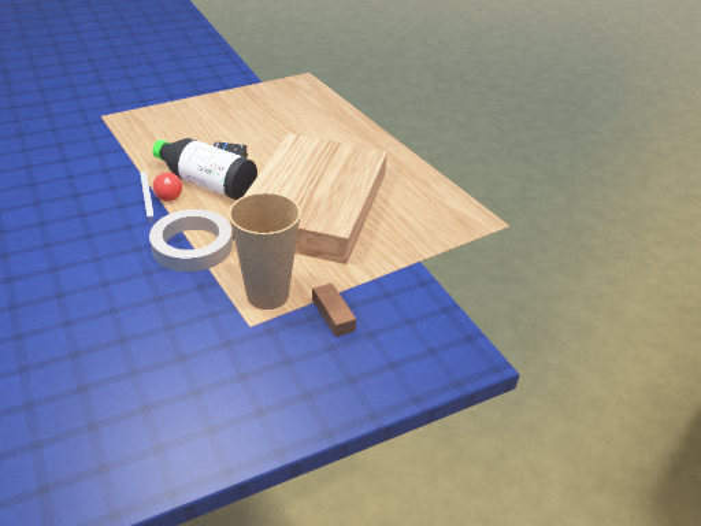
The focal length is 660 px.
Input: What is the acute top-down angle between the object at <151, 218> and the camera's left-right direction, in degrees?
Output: 72 deg
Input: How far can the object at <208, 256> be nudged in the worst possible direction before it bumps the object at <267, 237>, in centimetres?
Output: 6.2 cm
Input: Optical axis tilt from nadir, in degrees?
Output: 50 deg
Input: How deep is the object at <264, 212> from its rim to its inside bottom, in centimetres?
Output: 12.3 cm
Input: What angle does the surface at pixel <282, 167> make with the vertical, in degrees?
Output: 90 deg
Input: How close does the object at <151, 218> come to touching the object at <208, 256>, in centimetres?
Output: 2.5 cm
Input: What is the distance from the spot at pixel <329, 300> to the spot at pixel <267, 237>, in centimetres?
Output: 12.5 cm
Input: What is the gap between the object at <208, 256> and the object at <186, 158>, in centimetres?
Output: 4.9 cm
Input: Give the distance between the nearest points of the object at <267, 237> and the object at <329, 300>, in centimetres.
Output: 2.8 cm
